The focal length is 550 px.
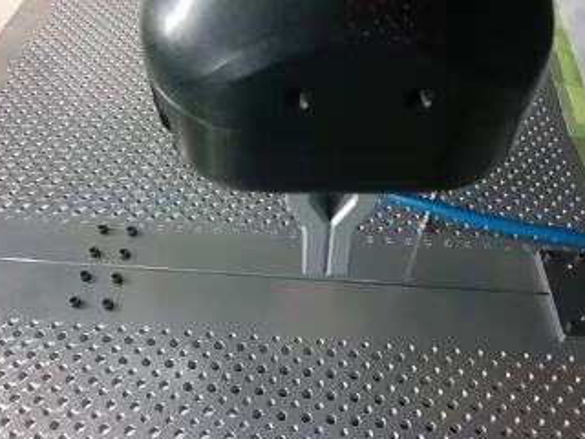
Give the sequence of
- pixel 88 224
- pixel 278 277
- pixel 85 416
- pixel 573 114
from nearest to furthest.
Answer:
1. pixel 85 416
2. pixel 278 277
3. pixel 88 224
4. pixel 573 114

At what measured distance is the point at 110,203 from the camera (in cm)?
60.1

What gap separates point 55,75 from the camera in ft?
2.477

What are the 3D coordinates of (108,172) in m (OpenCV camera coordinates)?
(-0.210, -0.053, 0.633)

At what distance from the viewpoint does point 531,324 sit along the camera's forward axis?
0.514 m

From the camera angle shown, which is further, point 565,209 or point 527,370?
point 565,209

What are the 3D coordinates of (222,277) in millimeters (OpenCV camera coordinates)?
(-69, 56, 540)

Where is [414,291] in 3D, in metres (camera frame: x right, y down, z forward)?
(0.117, 0.070, 0.535)

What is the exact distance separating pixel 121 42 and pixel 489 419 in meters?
0.687

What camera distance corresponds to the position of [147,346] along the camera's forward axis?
486 mm

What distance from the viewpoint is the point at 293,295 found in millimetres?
528

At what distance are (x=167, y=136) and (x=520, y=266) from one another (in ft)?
1.399

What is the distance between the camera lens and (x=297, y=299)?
0.525 metres

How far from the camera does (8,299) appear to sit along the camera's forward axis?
1.690 feet

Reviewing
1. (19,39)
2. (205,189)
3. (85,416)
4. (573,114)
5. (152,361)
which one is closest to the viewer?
(85,416)

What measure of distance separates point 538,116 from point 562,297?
28.6 cm

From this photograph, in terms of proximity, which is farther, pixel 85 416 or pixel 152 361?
pixel 152 361

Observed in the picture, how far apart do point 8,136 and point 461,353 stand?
0.567 metres

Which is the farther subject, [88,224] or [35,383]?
[88,224]

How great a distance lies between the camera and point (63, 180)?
0.624m

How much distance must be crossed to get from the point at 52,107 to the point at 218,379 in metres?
0.443

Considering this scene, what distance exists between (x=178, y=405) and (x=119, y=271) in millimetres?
154

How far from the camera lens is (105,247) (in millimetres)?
560
